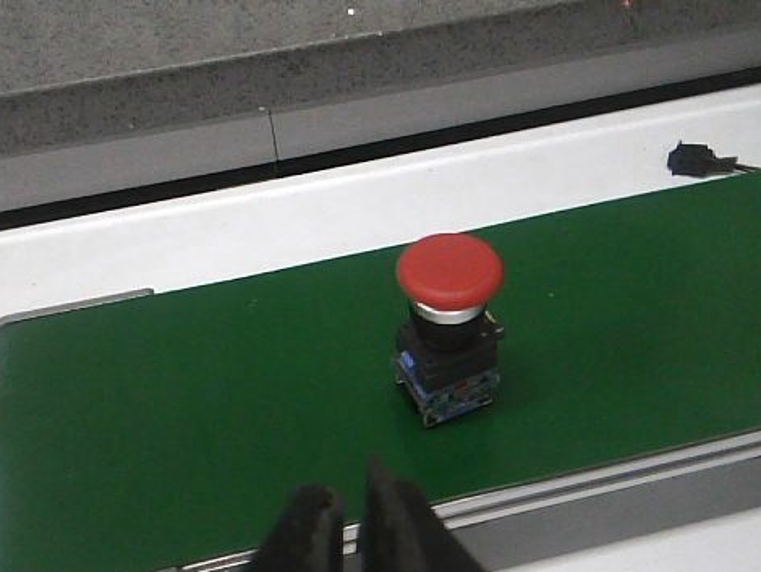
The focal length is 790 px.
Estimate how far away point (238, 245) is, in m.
0.52
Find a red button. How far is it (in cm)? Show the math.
Pixel: (447, 271)
Endpoints: (397, 272), (502, 272)
Span in pixels = 502 - 397 = 105 px
Physical span ≈ 3.7 cm
Distance from the camera = focal length · physical span / span in pixels = 790 · 3.7 / 105 = 27.8 cm
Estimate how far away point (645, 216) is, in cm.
40.7
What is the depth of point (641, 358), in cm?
34.7
